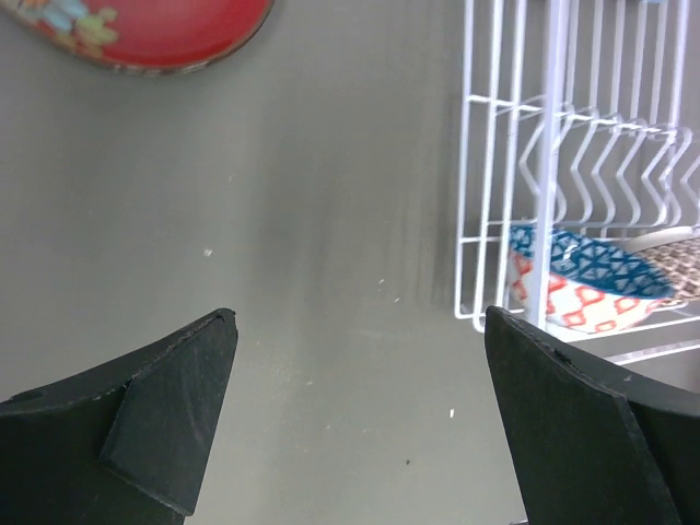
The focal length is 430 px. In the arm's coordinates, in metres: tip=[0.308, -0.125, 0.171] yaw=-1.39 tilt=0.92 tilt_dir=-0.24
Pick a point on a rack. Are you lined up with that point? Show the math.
Rack: at (594, 158)
Going straight down, the gripper lands at: (252, 279)
Error right in the image ≈ 0.331 m
Error up in the image ≈ 0.104 m
Image right, in the arm's axes = (cos(yaw), sin(yaw)) = (cos(-1.39), sin(-1.39)) = (0.180, -0.984)
Image up, in the arm's axes = (-sin(yaw), cos(yaw)) = (0.984, 0.180)
Move = error right × image right + error up × image up = 0.331 × (0.180, -0.984) + 0.104 × (0.984, 0.180) = (0.162, -0.307) m
New position = tip + move = (0.308, -0.125) + (0.162, -0.307) = (0.470, -0.432) m
Distance to move = √(0.162² + (-0.307)²) = 0.347 m
Lined up (within 0.02 m)? 0.347 ≥ 0.02, so no
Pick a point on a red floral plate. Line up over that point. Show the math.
Red floral plate: at (154, 37)
Going straight down, the gripper lands at: (252, 279)
Error right in the image ≈ -0.057 m
Error up in the image ≈ 0.137 m
Image right, in the arm's axes = (cos(yaw), sin(yaw)) = (cos(-1.39), sin(-1.39)) = (0.180, -0.984)
Image up, in the arm's axes = (-sin(yaw), cos(yaw)) = (0.984, 0.180)
Move = error right × image right + error up × image up = -0.057 × (0.180, -0.984) + 0.137 × (0.984, 0.180) = (0.125, 0.081) m
New position = tip + move = (0.308, -0.125) + (0.125, 0.081) = (0.433, -0.044) m
Distance to move = √(0.125² + 0.081²) = 0.149 m
Already lined up (within 0.02 m)? 0.149 ≥ 0.02, so no
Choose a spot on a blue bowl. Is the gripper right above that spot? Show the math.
Blue bowl: at (598, 265)
Going straight down, the gripper lands at: (252, 279)
Error right in the image ≈ 0.249 m
Error up in the image ≈ 0.005 m
Image right, in the arm's axes = (cos(yaw), sin(yaw)) = (cos(-1.39), sin(-1.39)) = (0.180, -0.984)
Image up, in the arm's axes = (-sin(yaw), cos(yaw)) = (0.984, 0.180)
Move = error right × image right + error up × image up = 0.249 × (0.180, -0.984) + 0.005 × (0.984, 0.180) = (0.050, -0.244) m
New position = tip + move = (0.308, -0.125) + (0.050, -0.244) = (0.358, -0.369) m
Distance to move = √(0.050² + (-0.244)²) = 0.249 m
Lined up (within 0.02 m)? 0.249 ≥ 0.02, so no
